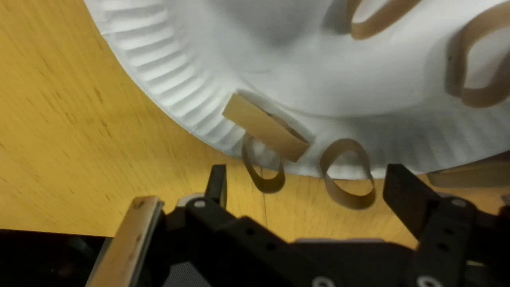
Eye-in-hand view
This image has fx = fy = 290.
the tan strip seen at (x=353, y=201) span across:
28 mm
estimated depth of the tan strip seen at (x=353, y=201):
189 mm
